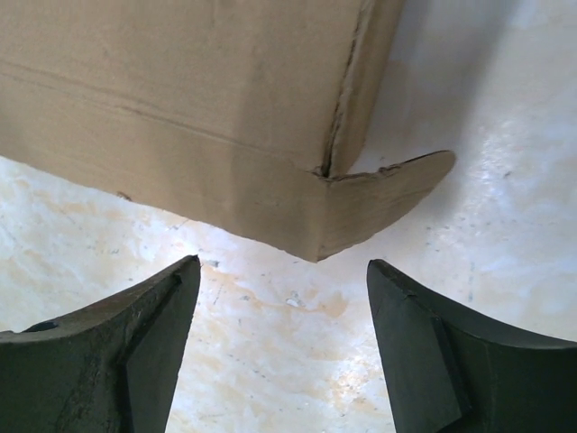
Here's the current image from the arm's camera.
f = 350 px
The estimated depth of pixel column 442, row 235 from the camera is 0.173m.
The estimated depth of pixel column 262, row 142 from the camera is 0.116m.
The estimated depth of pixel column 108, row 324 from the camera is 0.076m.
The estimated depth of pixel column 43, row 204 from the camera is 0.263m.
